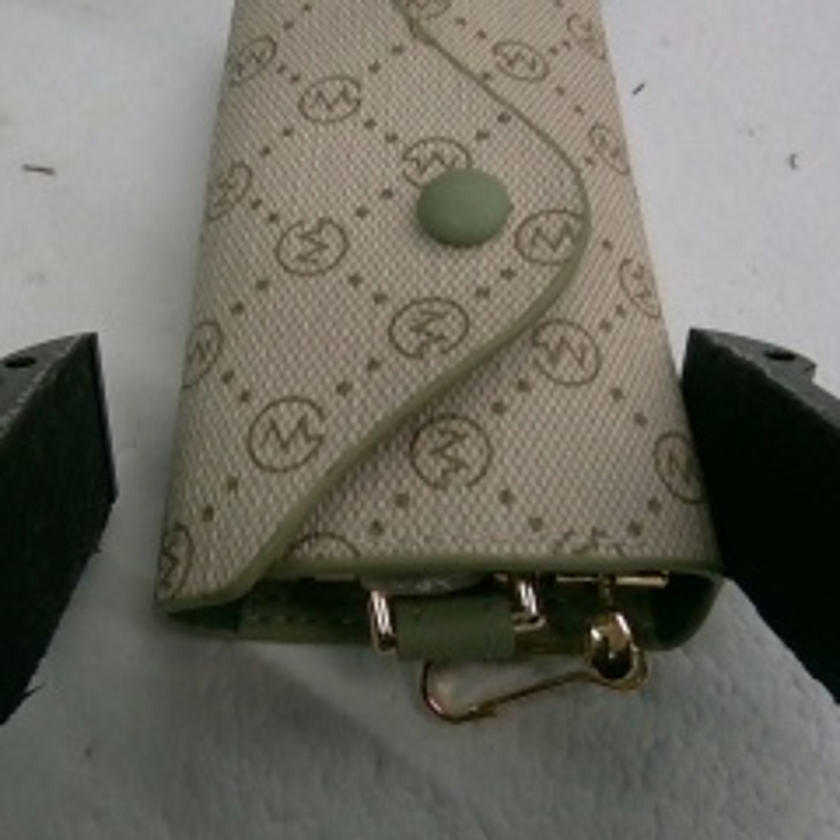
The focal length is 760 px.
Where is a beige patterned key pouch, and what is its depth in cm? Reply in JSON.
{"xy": [439, 495], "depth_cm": 7.7}
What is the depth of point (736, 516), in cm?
8.0
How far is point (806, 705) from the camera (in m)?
0.09
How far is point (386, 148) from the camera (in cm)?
9.1
